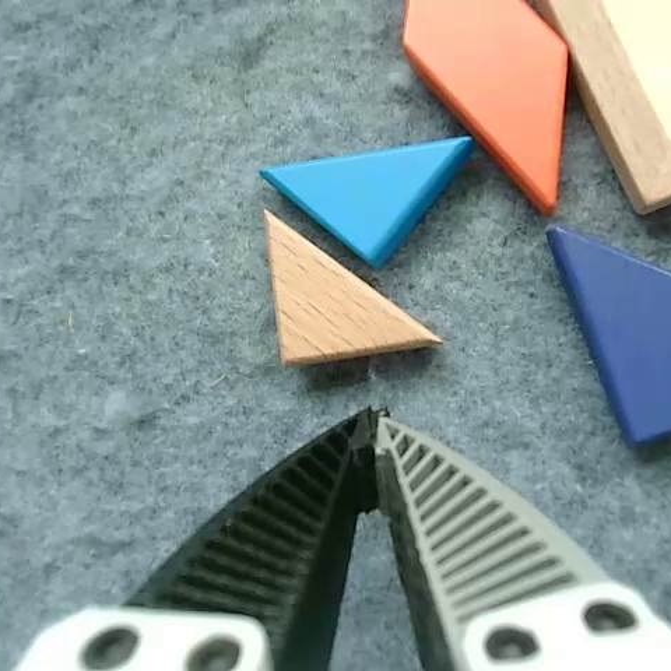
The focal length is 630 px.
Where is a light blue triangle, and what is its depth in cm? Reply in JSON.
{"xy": [368, 195], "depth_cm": 13.4}
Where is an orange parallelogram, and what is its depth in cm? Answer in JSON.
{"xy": [502, 70], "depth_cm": 13.2}
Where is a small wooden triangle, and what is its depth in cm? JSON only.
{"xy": [329, 299], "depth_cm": 13.3}
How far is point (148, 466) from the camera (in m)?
0.147
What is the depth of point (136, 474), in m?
0.147
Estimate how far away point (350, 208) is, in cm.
13.5
